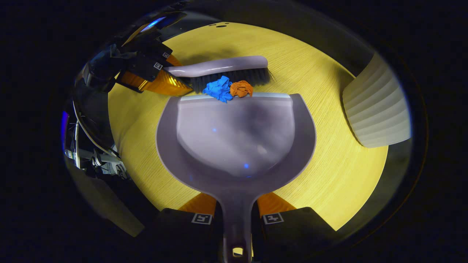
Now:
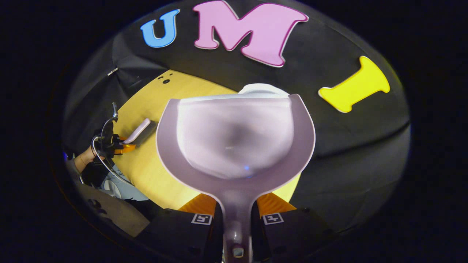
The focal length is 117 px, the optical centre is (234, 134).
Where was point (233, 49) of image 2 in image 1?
out of view
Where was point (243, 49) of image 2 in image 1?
out of view
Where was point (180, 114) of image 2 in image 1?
moved
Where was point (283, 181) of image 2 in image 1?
on the gripper
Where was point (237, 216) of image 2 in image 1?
on the gripper
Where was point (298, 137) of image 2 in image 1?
moved
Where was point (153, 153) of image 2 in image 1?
hidden
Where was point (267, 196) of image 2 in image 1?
on the gripper
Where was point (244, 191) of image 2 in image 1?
moved
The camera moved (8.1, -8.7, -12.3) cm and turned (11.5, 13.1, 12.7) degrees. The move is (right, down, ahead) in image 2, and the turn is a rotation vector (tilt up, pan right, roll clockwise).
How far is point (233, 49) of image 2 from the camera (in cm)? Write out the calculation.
In image 1: out of view, so can't triangulate
Depth by eye ≈ 31.7 cm
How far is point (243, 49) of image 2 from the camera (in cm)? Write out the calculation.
In image 1: out of view, so can't triangulate
Depth by eye ≈ 29.8 cm
